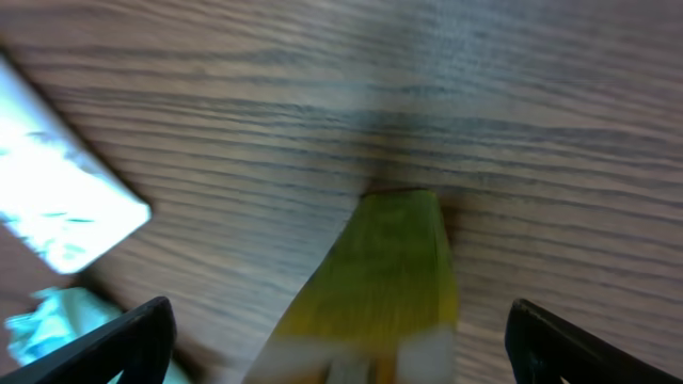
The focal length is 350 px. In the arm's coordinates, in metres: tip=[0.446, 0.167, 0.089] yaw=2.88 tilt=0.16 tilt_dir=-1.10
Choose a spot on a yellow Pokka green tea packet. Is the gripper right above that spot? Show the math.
Yellow Pokka green tea packet: pixel (392, 304)
Where the gripper would land: (349, 256)
Offset right in the image ≈ 0.015 m
Offset up in the image ≈ 0.007 m (measured parallel to the ground, though from here the point appears below the landing spot)
Image right, in the arm's axes = (cos(yaw), sin(yaw)) = (cos(2.88), sin(2.88)) = (-0.966, 0.259)
Image up, in the arm's axes = (-sin(yaw), cos(yaw)) = (-0.259, -0.966)
Move = offset right · image right + offset up · image up = 0.015 · (-0.966, 0.259) + 0.007 · (-0.259, -0.966) = (-0.016, -0.003) m
New position = tip + move = (0.446, 0.167) + (-0.016, -0.003) = (0.430, 0.164) m
Distance to move = √((-0.016)² + (-0.003)²) = 0.016 m
Lined up (within 0.02 m)? 0.016 < 0.02, so yes
